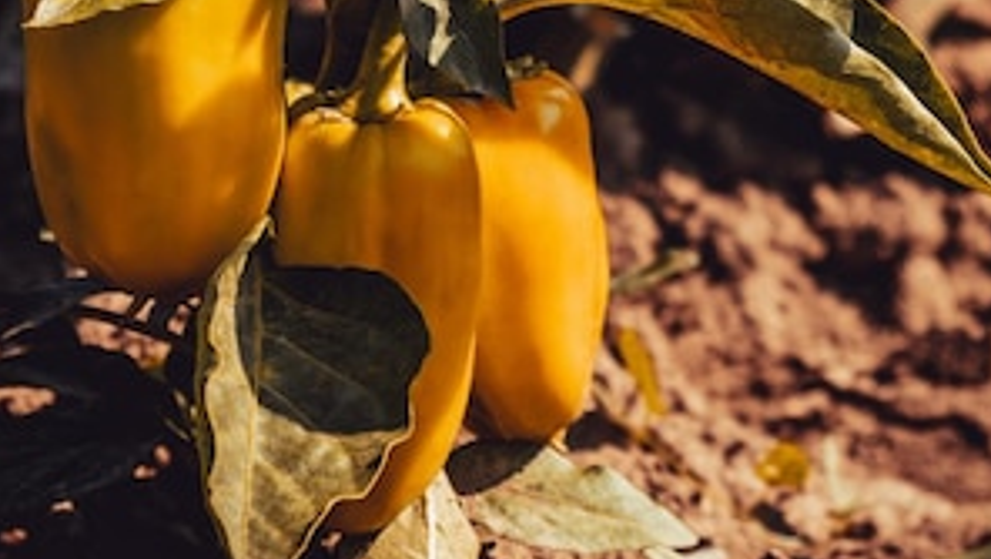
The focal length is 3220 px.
Of the yellow bell pepper at <403, 239> and the spot at <785, 420>, the one farther from the camera is the spot at <785, 420>.
From the yellow bell pepper at <403, 239> to the sunlit leaf at <801, 41> it is 12.2 cm.
The camera's distance to the pepper stem at <383, 68> comes out to 90.6 cm.
The distance between the lens and the spot at <122, 61> is 85.2 cm.
